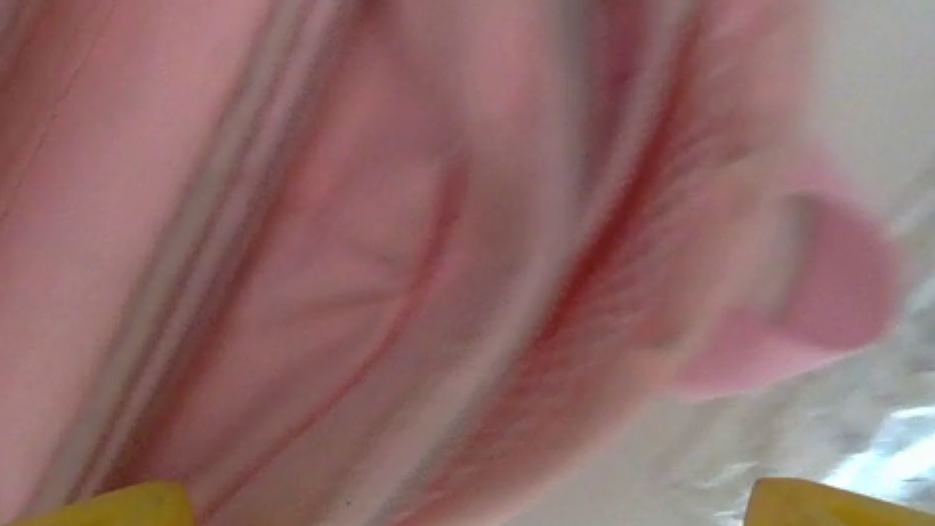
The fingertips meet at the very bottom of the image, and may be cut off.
> Tell me the gap between the fingertips and the bag seen at [323, 182]. I need it in cm. Tell me briefly.
About 4.7cm from the bag seen at [323, 182].
